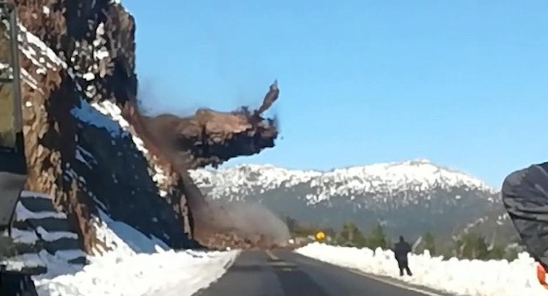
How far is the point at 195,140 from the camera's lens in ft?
243

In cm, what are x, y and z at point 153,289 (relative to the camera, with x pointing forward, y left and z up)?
(2719, 308, -363)

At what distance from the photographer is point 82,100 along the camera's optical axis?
2045 inches

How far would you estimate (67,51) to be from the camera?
50.3 meters

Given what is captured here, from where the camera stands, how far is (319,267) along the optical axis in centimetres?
4619

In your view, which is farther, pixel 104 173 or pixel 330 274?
pixel 104 173

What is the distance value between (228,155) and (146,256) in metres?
28.4

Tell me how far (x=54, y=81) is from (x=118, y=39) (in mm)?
22462

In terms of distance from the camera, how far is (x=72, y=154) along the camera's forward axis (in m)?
43.2

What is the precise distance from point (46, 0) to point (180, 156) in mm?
29369

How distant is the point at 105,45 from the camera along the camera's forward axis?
5585 cm

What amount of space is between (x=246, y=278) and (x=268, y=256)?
30.2m

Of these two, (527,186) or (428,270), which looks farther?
(428,270)

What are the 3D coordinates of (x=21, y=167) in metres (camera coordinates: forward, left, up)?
(8.26, 1.97, -0.15)

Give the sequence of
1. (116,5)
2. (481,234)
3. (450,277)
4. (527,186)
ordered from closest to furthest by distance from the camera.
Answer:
1. (527,186)
2. (450,277)
3. (481,234)
4. (116,5)

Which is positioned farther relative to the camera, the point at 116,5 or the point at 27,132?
the point at 116,5

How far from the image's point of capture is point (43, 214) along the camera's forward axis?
26.6 m

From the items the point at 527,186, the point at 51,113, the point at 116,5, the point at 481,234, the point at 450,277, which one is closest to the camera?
the point at 527,186

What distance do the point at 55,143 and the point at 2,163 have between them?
30900 millimetres

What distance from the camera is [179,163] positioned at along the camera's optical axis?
72.8m

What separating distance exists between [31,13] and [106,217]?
1094 cm

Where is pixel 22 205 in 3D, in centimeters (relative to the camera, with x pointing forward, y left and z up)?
(950, 226, -52)

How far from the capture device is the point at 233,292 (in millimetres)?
25752
